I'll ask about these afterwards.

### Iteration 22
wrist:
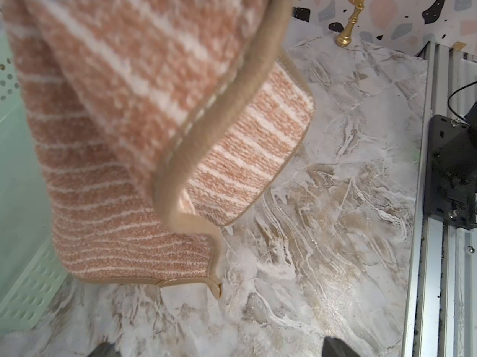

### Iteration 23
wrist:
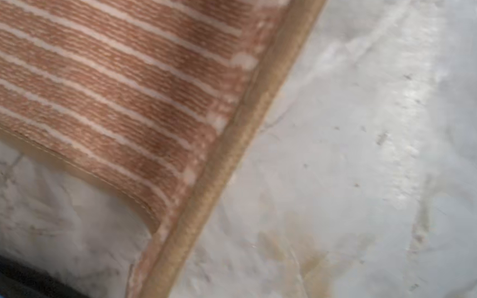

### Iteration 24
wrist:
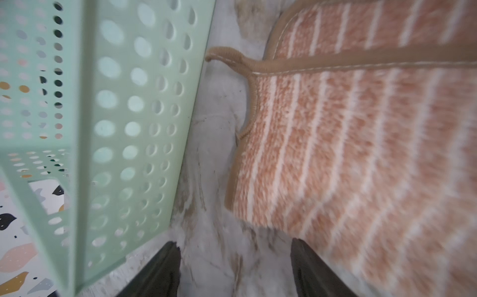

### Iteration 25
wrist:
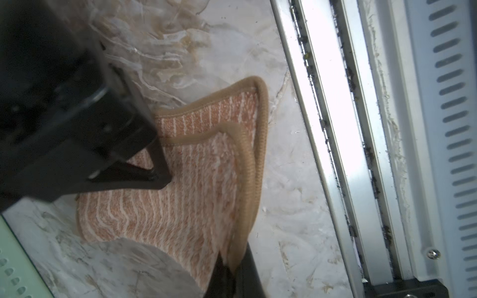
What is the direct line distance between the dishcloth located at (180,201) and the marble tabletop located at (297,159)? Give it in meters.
~0.117 m
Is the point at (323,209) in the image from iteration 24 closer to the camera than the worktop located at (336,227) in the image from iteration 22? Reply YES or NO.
YES
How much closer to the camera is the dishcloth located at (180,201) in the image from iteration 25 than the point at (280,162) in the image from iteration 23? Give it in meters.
0.027 m
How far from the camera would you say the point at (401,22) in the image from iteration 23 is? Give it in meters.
~0.172 m
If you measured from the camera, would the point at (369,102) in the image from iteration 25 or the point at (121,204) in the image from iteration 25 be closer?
The point at (369,102) in the image from iteration 25
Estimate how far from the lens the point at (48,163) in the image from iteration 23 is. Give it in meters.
~0.182 m
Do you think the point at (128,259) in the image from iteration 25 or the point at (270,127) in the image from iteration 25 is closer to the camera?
The point at (270,127) in the image from iteration 25
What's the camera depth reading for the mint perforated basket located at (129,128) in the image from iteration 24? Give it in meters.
~0.094 m
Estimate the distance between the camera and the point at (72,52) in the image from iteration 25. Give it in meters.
~0.061 m
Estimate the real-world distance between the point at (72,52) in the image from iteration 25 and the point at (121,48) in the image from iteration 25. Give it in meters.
~0.128 m
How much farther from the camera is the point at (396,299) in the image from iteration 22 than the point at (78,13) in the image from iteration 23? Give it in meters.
0.172 m
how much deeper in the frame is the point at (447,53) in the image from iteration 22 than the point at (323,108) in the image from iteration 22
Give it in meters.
~0.113 m
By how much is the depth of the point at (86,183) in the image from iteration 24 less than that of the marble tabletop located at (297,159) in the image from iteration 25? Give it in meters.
0.079 m
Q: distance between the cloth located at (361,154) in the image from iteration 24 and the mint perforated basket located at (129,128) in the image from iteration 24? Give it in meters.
~0.127 m
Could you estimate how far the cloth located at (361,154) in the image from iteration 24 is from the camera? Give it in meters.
~0.088 m
